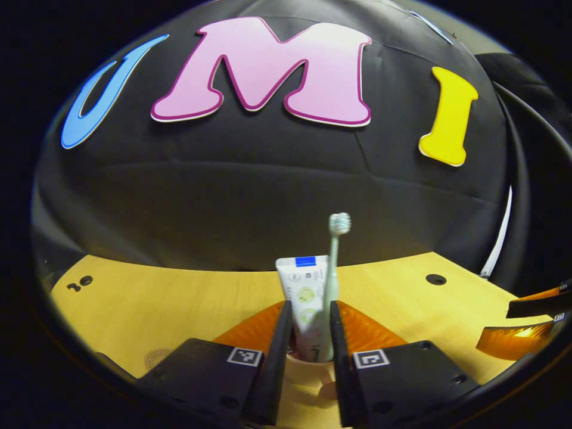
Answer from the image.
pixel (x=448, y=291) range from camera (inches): 9.9
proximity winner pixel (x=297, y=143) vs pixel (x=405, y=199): pixel (x=297, y=143)
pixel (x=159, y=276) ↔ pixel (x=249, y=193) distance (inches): 11.3
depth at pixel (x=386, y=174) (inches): 12.6
